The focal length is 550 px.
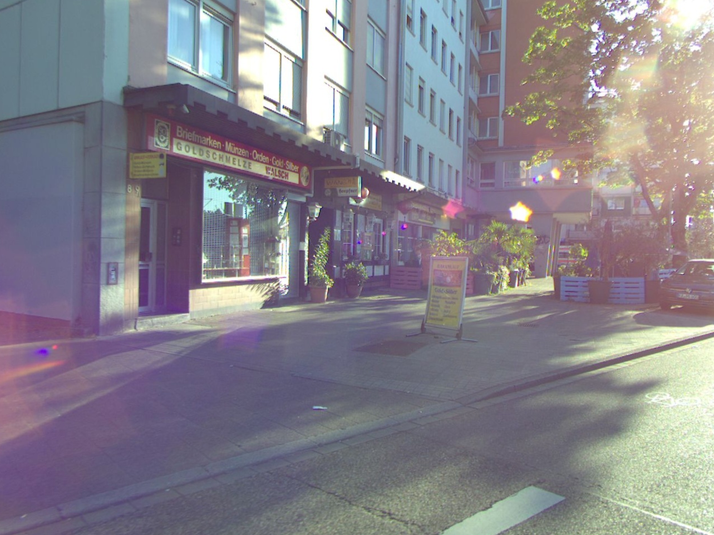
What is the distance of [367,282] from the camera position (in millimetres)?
19223

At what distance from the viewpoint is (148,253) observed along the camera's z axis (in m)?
10.2

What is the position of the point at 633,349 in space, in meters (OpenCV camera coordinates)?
(4.29, 1.23, 9.13)

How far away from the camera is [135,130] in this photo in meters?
8.87

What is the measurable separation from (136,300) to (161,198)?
232 cm

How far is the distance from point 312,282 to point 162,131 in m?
6.51

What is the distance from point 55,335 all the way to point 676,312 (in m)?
14.4

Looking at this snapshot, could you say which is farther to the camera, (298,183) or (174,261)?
(298,183)

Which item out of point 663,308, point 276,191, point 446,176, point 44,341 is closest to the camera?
point 44,341

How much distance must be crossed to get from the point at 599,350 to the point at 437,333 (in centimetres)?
260

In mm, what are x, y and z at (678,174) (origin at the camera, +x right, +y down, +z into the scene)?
(12571, -3537, 22960)

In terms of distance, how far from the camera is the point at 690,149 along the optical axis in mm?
22842

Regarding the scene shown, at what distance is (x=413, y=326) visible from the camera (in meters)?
11.2

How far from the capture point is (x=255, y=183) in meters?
13.1

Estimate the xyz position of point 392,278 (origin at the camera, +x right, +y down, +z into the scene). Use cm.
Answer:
(130, 42, 2147)

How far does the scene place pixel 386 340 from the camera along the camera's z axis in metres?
9.21

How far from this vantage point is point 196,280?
10588mm

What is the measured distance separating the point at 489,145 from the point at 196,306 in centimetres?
3078

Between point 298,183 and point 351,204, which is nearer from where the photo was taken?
point 298,183

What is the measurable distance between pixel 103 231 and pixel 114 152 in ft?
4.11

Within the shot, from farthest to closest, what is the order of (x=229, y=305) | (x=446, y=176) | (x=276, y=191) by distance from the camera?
(x=446, y=176)
(x=276, y=191)
(x=229, y=305)

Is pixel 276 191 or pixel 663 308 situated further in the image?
pixel 663 308

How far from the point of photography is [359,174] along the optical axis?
16.6m
